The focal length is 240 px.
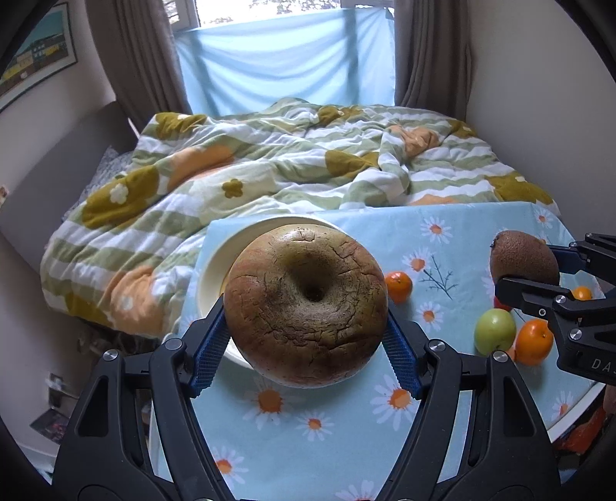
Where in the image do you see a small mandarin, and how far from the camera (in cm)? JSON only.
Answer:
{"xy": [399, 286], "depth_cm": 24.1}

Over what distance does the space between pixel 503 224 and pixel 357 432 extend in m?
0.39

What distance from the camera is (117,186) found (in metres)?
0.62

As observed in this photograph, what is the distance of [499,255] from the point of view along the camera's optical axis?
111 millimetres

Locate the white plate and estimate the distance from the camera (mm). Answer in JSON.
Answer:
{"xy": [210, 278], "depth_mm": 277}

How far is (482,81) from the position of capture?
79.9 cm

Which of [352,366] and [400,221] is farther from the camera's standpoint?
[400,221]

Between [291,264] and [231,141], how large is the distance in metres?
0.83

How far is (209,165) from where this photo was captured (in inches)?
30.35

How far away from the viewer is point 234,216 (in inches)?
26.32

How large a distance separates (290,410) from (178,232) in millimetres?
595

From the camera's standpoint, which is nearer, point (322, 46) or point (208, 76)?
point (322, 46)

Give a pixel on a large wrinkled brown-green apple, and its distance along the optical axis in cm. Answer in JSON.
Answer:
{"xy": [306, 305], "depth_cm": 8.2}

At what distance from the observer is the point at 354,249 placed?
0.10m

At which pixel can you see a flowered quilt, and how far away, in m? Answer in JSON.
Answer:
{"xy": [308, 162], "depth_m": 0.720}

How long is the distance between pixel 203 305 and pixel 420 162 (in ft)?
2.69

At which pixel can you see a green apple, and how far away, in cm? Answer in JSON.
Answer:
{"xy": [495, 330], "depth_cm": 17.2}

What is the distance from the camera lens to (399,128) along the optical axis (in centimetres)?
82.7

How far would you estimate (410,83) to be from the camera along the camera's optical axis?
3.546 ft

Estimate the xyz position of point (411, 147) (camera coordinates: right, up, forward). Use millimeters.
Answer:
(385, 326, 771)

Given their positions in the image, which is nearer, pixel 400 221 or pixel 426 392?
pixel 426 392

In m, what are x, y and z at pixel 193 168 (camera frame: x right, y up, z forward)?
(-0.396, 0.234, 0.743)
